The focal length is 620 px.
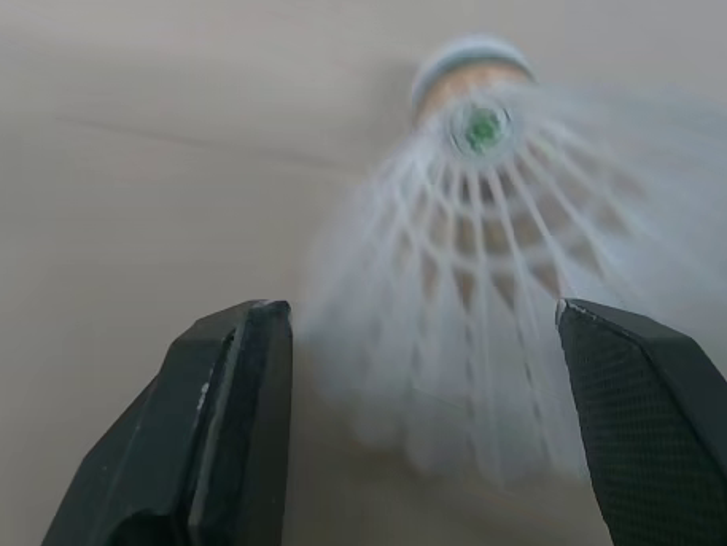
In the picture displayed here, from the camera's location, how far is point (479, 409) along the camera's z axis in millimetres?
96

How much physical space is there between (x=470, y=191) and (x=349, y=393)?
1.71 inches

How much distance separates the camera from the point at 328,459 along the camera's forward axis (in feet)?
0.313

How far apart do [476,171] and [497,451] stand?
5.2 cm

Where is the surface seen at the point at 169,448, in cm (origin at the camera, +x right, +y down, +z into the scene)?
(-1.9, 1.7, 6.2)

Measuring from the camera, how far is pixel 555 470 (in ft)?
0.302

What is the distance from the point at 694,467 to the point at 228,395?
0.050 meters

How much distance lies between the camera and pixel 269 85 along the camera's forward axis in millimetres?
133

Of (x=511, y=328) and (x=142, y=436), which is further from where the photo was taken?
(x=511, y=328)

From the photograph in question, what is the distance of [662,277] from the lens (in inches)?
4.23

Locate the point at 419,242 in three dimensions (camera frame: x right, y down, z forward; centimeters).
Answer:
(1.0, -0.5, 11.2)

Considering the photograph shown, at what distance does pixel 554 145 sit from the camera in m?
0.119

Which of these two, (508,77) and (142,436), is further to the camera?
(508,77)

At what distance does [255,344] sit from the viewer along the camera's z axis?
77 mm

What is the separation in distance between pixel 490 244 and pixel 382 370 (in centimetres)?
3.0

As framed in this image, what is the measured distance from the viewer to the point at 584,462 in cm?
9.4

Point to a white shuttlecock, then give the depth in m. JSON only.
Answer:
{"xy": [530, 276], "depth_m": 0.107}

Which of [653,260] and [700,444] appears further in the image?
[653,260]
